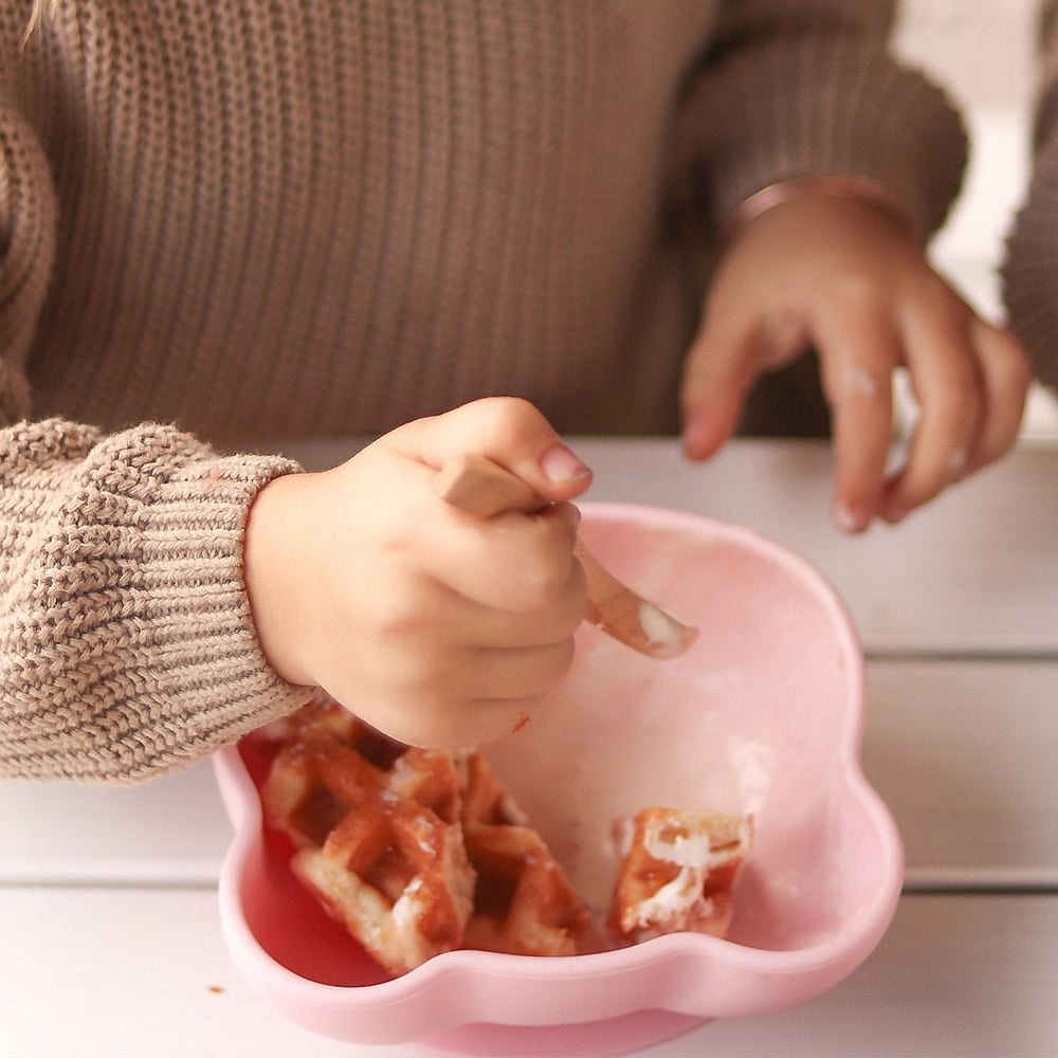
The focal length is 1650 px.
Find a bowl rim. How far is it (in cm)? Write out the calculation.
Position in the image: (620, 958)
Opposite edges: (239, 958), (858, 762)
Size in the image = √((858 − 239)² + (958 − 762)²) = 649 px
Physical size ≈ 11.9 cm
Distance = focal length × physical size / size in the image = 1650 × 11.9 / 649 = 30.3 cm
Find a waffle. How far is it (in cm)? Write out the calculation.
Position in the image: (412, 842)
Opposite edges: (256, 741), (573, 950)
Size in the image = √((573 − 256)² + (950 − 741)²) = 380 px
Physical size ≈ 7.7 cm
Distance = focal length × physical size / size in the image = 1650 × 7.7 / 380 = 33.4 cm
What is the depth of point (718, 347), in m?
0.482
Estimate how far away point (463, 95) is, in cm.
44.9
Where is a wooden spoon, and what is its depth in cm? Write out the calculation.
Position in the image: (603, 588)
Opposite edges: (451, 461), (679, 654)
Size in the image = √((679 − 451)² + (654 − 461)²) = 299 px
Physical size ≈ 5.7 cm
Distance = focal length × physical size / size in the image = 1650 × 5.7 / 299 = 31.5 cm
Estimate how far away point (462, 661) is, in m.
0.296
